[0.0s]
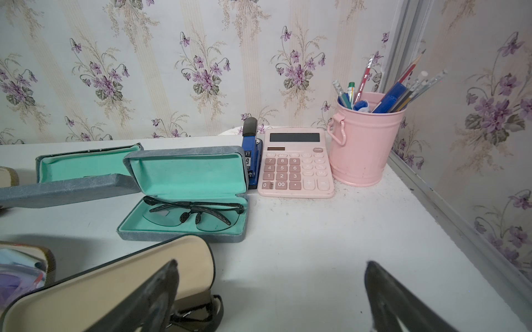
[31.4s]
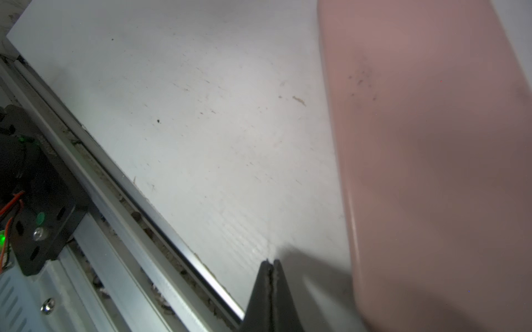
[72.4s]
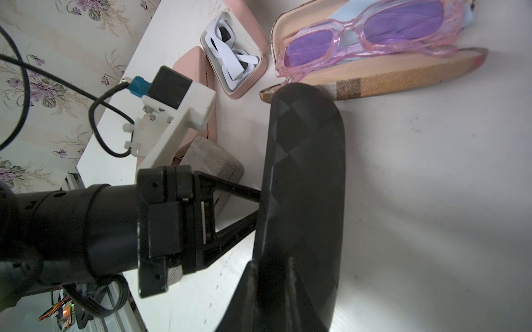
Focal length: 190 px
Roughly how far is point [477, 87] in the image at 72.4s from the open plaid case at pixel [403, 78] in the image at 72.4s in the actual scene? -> 5 cm
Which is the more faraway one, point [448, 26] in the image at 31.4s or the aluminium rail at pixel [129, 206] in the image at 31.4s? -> the aluminium rail at pixel [129, 206] in the image at 31.4s
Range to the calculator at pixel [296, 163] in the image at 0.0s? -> 34 cm
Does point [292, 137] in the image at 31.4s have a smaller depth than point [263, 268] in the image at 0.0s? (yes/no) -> yes
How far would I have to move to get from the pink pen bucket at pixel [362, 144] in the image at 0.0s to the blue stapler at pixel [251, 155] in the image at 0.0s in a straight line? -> 18 cm
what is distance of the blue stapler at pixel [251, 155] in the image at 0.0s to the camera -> 33 cm
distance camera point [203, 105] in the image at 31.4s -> 15 cm
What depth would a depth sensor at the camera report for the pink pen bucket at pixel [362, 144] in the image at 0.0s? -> 27 cm
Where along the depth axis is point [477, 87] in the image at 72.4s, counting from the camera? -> 13 cm
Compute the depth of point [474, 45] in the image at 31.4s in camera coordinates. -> 9 cm
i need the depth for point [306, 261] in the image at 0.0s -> 22 cm
